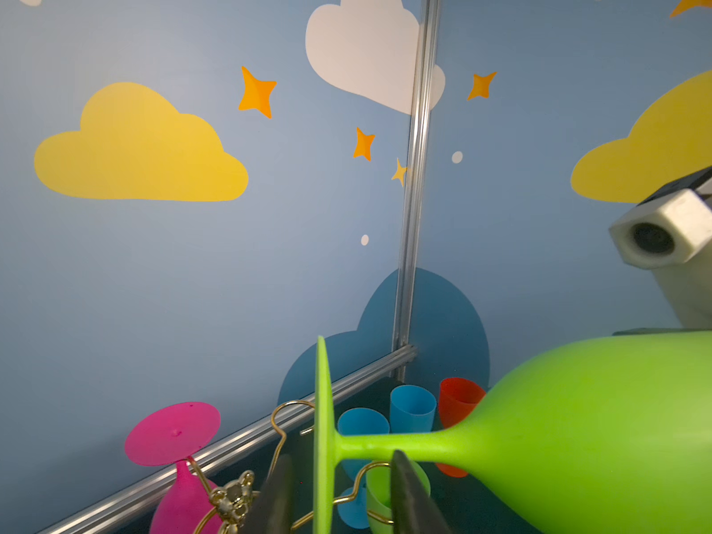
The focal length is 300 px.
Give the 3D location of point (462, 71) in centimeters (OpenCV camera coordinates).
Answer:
(23.0, -39.6, 71.9)

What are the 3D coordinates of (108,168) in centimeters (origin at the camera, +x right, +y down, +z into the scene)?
(-30.9, -11.3, 36.8)

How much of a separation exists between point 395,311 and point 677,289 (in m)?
0.717

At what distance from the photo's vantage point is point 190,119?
42.6 centimetres

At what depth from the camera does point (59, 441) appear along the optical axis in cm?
36.8

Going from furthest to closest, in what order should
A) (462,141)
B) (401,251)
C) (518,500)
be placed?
(401,251)
(462,141)
(518,500)

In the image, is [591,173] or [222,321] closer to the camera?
[222,321]

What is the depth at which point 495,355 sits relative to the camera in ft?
2.397

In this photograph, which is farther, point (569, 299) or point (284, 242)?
point (569, 299)

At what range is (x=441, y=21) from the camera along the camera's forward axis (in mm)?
737

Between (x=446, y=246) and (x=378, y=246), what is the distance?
175mm

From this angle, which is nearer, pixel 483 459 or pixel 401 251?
pixel 483 459

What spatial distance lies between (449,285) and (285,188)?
47.4 cm

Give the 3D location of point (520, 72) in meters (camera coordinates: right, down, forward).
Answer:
(0.317, -0.349, 0.644)

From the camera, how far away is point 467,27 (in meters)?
0.703

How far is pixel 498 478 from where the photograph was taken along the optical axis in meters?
0.101

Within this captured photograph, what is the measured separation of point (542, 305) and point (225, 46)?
717 millimetres

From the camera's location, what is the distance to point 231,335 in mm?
523

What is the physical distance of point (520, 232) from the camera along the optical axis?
2.196ft

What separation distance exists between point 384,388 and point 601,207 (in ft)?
1.994

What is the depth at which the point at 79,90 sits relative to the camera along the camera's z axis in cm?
34.2

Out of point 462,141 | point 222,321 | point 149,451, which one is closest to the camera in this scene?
point 149,451

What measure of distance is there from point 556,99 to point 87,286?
32.12 inches
